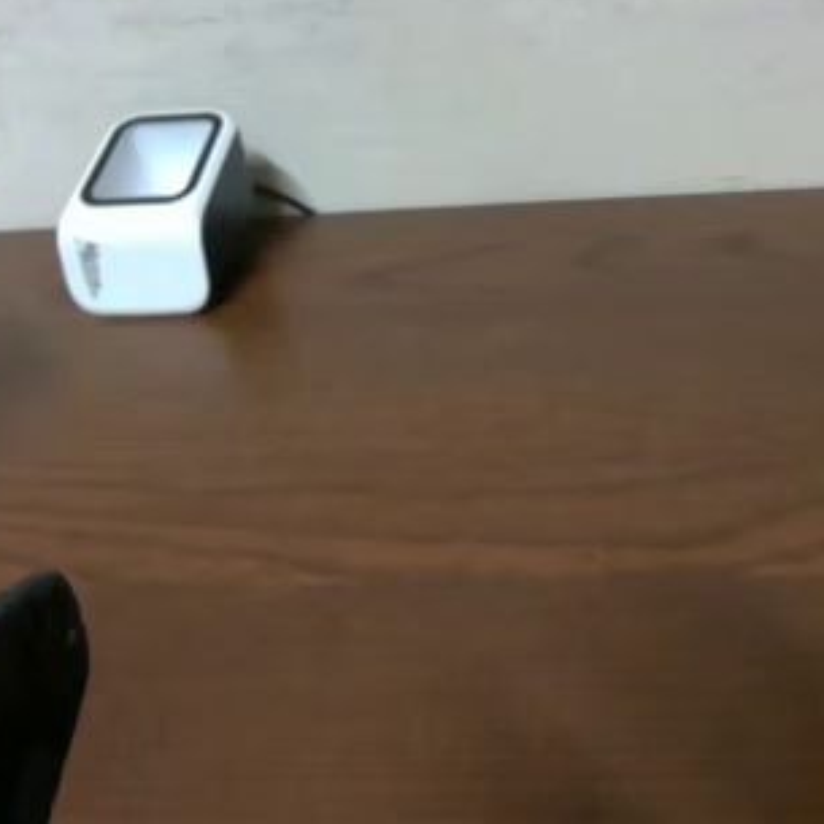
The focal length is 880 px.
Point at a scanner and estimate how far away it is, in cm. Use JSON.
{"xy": [155, 214], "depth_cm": 47.9}
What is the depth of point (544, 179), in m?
0.593
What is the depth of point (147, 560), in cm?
33.6
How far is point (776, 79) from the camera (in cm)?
55.0
